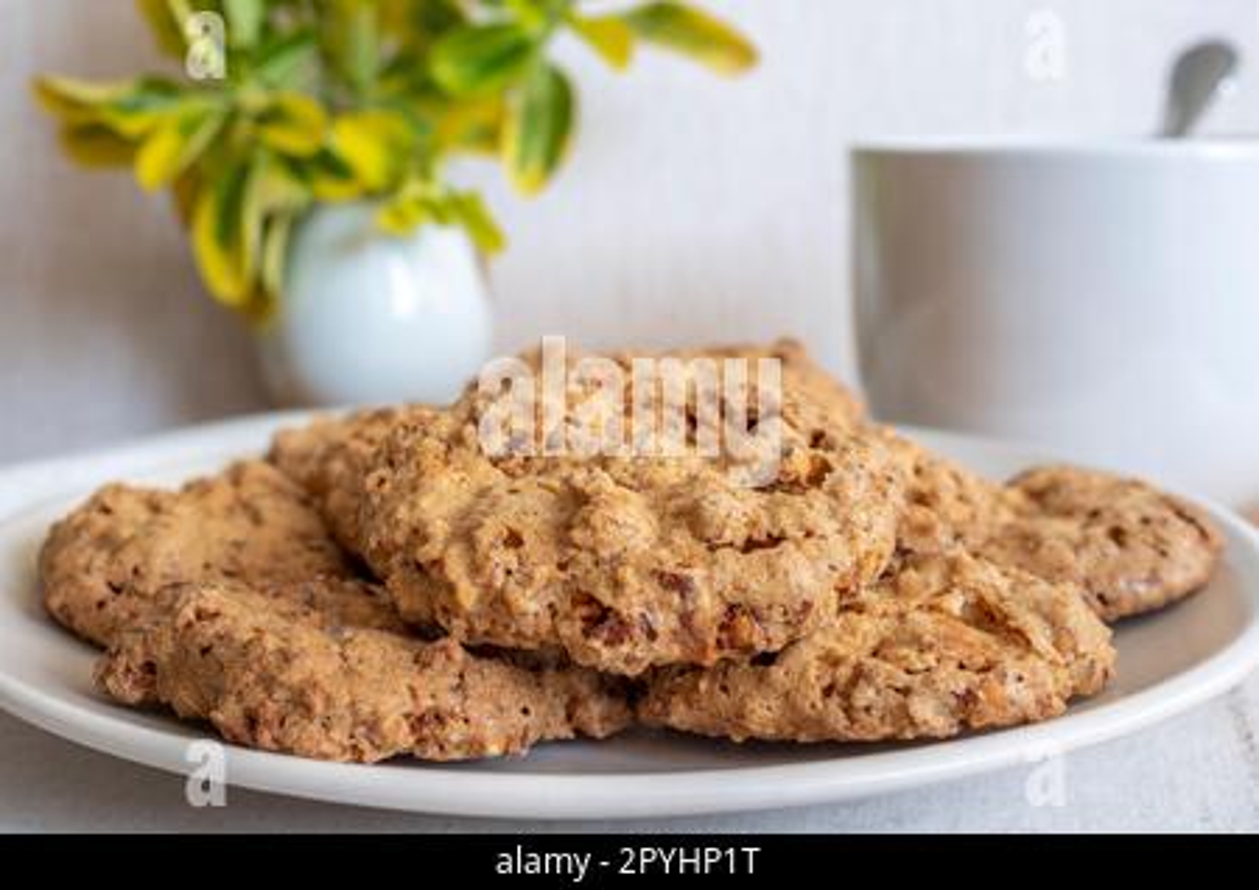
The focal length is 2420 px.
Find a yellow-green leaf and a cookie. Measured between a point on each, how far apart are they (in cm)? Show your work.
Yellow-green leaf: at (225, 236), depth ≈ 56.0 cm
Cookie: at (342, 684), depth ≈ 31.8 cm
Gap across the image ≈ 9.7 cm
Depth gap = 56.0 − 31.8 = 24.2 cm
Total distance = √(gap across the image² + depth gap²) = √(9.7² + 24.2²) = 26.1 cm
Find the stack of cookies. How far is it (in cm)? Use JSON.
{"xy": [611, 586], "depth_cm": 31.7}
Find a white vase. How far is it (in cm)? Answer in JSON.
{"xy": [376, 314], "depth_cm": 56.6}
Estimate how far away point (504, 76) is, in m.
0.56
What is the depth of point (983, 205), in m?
0.48
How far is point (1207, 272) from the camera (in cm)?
47.0
